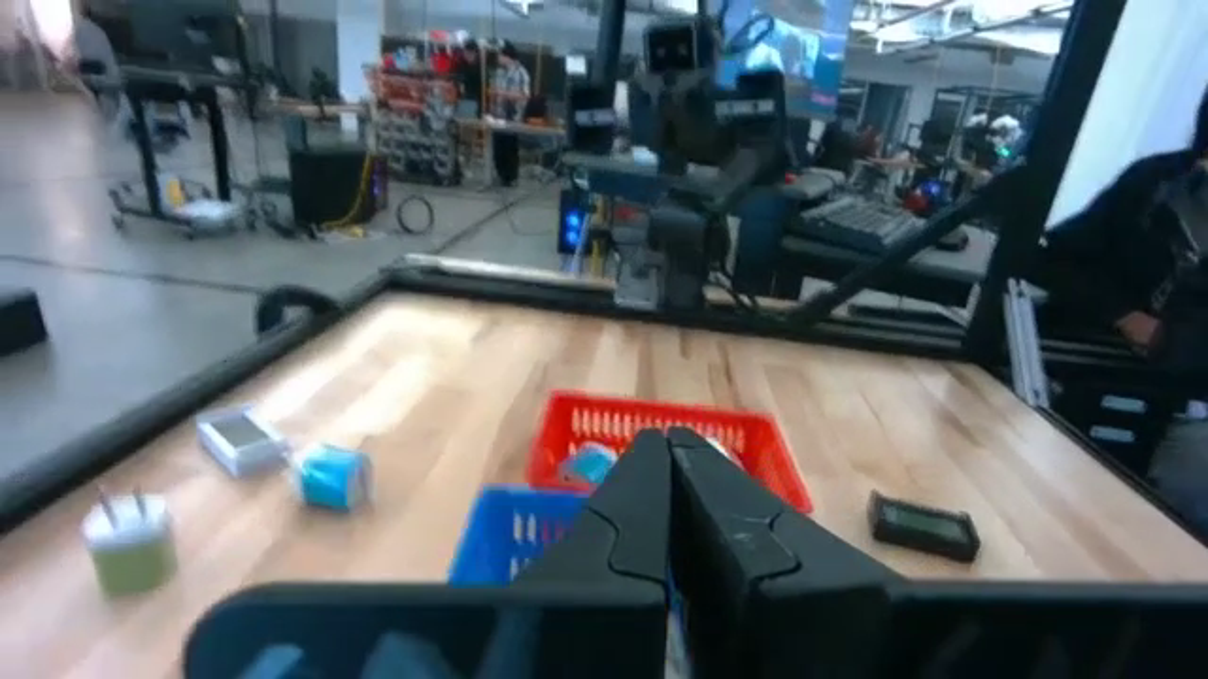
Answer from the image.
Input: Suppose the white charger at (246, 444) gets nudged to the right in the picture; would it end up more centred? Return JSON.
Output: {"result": "yes"}
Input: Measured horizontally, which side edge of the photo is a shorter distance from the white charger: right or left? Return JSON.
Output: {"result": "left"}
